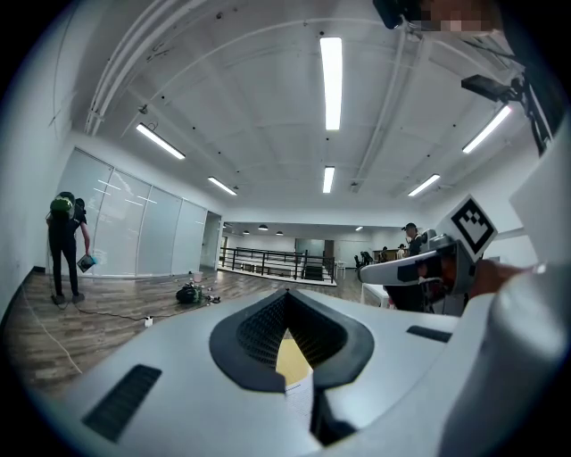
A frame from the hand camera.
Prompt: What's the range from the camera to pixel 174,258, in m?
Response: Roughly 3.379 metres.

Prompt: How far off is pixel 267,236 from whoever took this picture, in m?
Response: Roughly 5.856 metres.

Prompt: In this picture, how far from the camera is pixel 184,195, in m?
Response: Roughly 3.620 metres.

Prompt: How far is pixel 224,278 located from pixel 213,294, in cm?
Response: Roughly 146.3 centimetres.

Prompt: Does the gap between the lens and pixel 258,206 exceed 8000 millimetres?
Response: Nope.

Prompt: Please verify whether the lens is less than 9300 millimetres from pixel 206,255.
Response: Yep.

